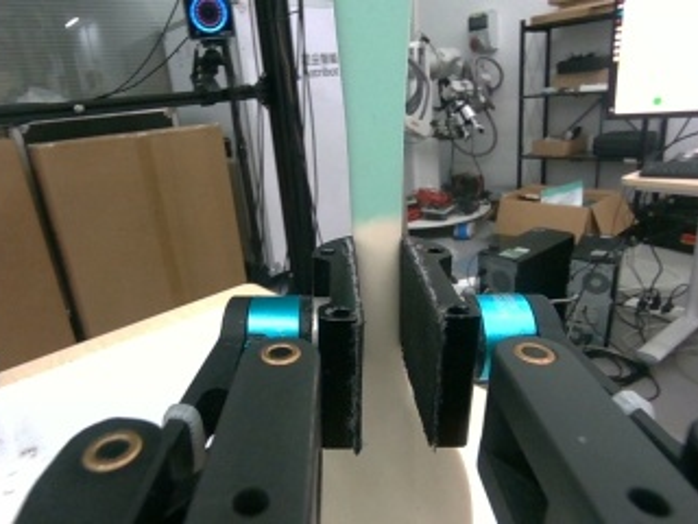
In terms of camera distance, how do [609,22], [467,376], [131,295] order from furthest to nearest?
1. [609,22]
2. [131,295]
3. [467,376]

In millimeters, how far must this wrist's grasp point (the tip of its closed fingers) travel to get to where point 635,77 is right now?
1667

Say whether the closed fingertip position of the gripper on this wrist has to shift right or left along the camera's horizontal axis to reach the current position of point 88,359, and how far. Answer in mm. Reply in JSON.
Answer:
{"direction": "left", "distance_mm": 374}

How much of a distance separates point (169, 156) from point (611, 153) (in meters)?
2.359

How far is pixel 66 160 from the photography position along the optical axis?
1700 millimetres

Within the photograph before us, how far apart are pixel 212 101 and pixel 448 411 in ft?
4.698

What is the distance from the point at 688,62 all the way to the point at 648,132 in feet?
4.587

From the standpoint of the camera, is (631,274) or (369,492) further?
(631,274)

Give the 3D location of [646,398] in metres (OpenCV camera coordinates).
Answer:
(0.904, 0.415, 1.472)

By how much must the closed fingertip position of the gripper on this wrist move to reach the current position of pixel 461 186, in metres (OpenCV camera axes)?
(0.769, -0.527, 3.201)

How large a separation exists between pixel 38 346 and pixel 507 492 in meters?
2.151

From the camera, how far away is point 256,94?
56.57 inches

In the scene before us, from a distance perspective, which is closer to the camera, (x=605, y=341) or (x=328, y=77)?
(x=605, y=341)

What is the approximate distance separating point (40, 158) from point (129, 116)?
0.446 metres

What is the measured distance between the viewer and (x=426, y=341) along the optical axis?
8.2 cm

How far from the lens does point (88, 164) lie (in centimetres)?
174.6

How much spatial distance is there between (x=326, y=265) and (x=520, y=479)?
0.051m

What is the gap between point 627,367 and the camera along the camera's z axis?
1.599 m

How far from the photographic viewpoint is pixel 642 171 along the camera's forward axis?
1417 mm

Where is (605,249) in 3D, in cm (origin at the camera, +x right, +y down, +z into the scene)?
(88.4, -4.2, 167.1)

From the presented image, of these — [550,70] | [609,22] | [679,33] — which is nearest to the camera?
[679,33]

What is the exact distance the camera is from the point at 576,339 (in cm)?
170.8

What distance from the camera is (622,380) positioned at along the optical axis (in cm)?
155.5

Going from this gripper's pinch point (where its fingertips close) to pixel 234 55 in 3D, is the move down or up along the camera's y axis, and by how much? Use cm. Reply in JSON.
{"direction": "up", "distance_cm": 63.0}

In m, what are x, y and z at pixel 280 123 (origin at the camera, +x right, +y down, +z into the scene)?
(-0.215, -0.432, 1.470)

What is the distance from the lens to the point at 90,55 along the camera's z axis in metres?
2.353

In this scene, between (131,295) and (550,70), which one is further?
(550,70)
